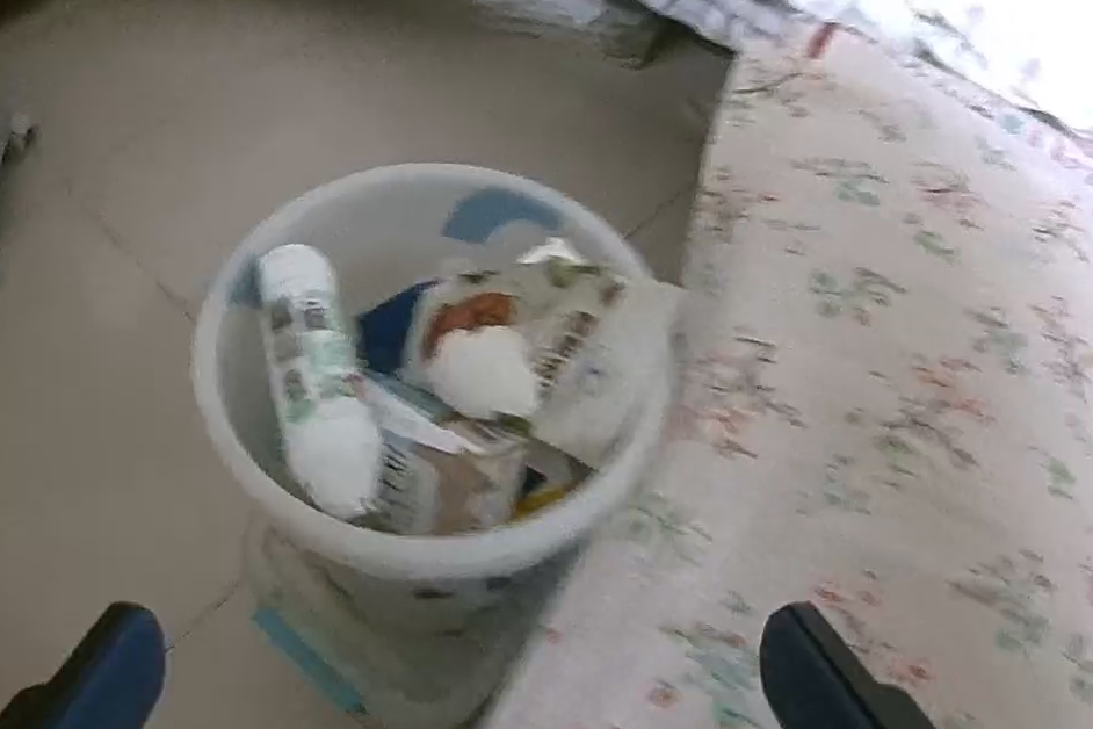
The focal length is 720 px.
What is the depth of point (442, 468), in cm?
25.7
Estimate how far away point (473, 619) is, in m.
0.38
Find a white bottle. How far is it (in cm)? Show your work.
Location: (331, 432)
Edge pixels: (272, 392), (359, 373)
Apparent span = √((359 - 272)² + (392 - 373)²) = 89 px
Physical span ≈ 3.4 cm
Distance from the camera = focal length × physical span / apparent span = 720 × 3.4 / 89 = 27.5 cm
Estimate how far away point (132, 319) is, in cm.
66.0
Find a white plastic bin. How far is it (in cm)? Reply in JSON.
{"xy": [389, 228], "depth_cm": 32.9}
